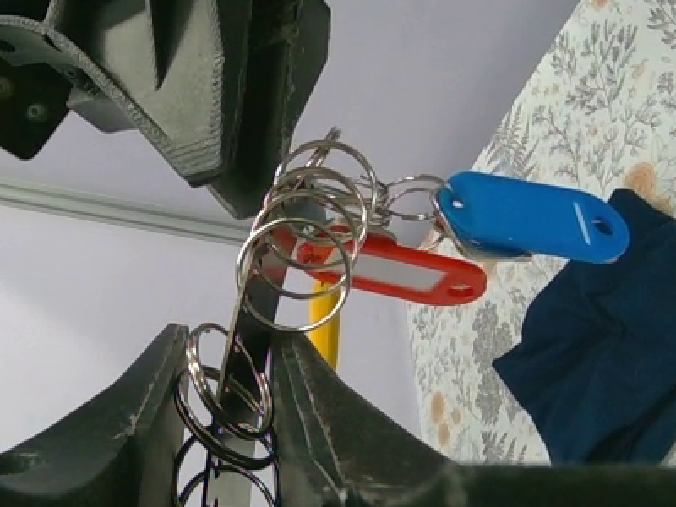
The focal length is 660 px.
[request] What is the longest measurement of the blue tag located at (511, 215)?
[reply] ~4.6 centimetres
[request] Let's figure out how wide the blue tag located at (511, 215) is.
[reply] ~1.7 centimetres
